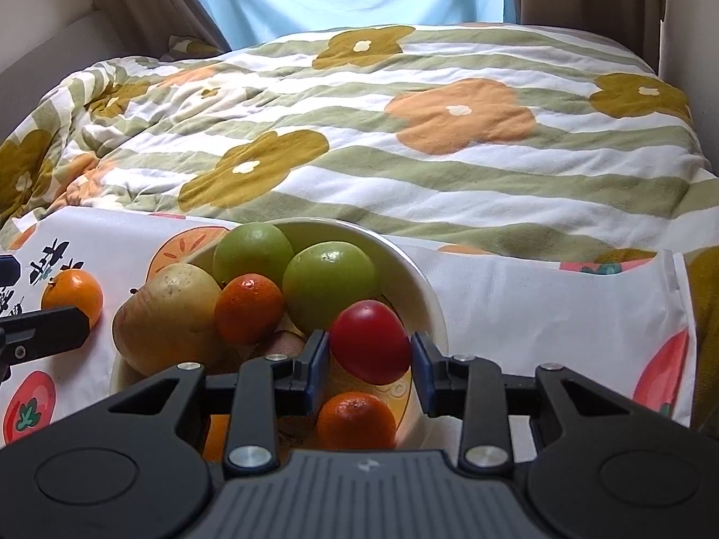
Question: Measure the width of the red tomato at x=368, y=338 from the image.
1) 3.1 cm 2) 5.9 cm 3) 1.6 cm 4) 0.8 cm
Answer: 1)

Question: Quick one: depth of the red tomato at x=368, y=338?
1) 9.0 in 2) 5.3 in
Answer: 2)

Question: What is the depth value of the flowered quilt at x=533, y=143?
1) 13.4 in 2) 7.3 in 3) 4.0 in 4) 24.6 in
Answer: 4)

